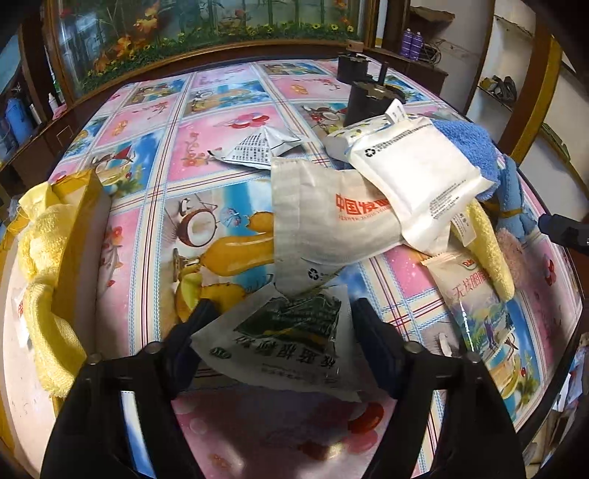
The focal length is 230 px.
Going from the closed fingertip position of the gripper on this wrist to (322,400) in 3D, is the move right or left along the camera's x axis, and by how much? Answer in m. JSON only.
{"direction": "right", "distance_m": 0.020}

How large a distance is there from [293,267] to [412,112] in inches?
13.51

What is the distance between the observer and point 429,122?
10.6cm

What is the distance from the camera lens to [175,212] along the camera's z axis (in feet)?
0.517

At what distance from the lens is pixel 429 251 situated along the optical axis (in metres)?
0.134

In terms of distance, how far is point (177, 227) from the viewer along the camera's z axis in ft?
0.493

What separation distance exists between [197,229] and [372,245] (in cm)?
11.3

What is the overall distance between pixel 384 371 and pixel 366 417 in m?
0.047

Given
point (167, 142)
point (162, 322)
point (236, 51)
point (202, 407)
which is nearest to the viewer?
point (202, 407)

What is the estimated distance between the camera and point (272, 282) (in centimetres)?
12.7

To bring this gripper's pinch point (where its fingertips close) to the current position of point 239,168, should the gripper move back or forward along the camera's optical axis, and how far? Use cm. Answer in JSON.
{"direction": "forward", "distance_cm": 5.3}

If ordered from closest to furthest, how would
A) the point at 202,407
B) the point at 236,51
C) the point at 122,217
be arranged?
the point at 202,407 → the point at 122,217 → the point at 236,51

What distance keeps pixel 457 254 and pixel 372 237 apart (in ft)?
0.317

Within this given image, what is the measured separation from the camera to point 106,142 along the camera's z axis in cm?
23.4

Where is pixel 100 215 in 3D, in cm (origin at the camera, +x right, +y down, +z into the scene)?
(-15.1, -2.1, 14.1)

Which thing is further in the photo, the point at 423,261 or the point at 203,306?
the point at 423,261

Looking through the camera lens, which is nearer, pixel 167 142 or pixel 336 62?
pixel 167 142

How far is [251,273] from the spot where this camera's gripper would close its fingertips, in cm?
2.5

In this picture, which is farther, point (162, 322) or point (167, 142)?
point (167, 142)

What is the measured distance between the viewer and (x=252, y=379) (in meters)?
0.074

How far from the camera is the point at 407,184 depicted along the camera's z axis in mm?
99

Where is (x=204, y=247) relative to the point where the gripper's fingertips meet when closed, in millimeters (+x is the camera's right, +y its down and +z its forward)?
(-51, -31, 10)

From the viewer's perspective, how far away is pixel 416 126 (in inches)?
4.18

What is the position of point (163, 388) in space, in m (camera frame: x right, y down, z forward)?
(-0.038, 0.046, 0.053)

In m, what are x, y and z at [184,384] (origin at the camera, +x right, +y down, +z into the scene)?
(-0.037, 0.053, 0.066)

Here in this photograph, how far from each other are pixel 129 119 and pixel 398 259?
418 mm

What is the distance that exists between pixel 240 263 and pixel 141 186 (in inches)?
5.15
